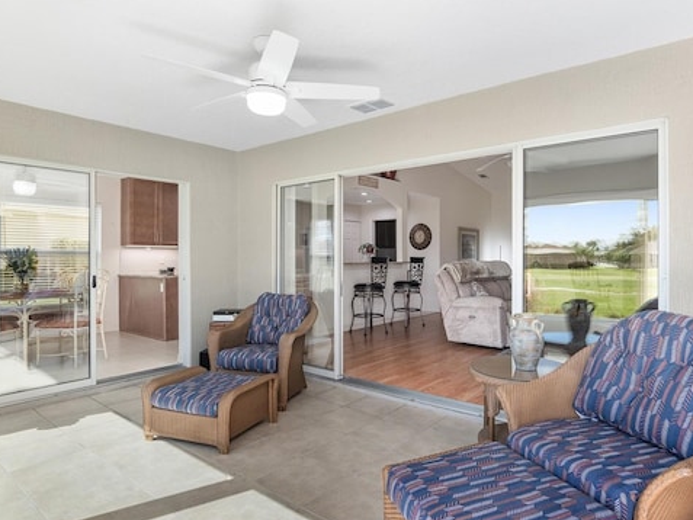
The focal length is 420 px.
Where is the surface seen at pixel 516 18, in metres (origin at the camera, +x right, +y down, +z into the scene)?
(0.97, -1.38, 2.31)

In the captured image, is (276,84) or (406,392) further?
(406,392)

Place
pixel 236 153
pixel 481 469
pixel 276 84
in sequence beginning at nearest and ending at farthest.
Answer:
1. pixel 481 469
2. pixel 276 84
3. pixel 236 153

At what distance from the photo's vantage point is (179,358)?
5.34 metres

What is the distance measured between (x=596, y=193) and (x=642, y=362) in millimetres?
1422

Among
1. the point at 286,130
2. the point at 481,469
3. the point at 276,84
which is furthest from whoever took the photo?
the point at 286,130

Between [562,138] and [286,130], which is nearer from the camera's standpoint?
[562,138]

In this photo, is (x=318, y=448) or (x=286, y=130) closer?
(x=318, y=448)

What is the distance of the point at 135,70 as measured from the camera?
3228 millimetres

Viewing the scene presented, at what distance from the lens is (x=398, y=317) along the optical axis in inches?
331

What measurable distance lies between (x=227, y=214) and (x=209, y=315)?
1291mm

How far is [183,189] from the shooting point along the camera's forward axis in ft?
17.1

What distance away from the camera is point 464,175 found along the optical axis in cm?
1000

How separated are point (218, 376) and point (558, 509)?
8.73ft

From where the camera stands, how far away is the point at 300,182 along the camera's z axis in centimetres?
495

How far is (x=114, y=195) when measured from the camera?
23.3 feet

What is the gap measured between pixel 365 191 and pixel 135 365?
457cm

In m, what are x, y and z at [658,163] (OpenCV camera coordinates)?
(1.99, -0.62, 2.51)

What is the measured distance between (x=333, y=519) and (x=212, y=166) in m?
4.38

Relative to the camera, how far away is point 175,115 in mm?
4259

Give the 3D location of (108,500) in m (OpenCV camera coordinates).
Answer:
(-1.26, 1.28, 2.42)

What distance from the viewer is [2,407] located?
156 inches

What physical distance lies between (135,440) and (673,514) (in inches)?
125
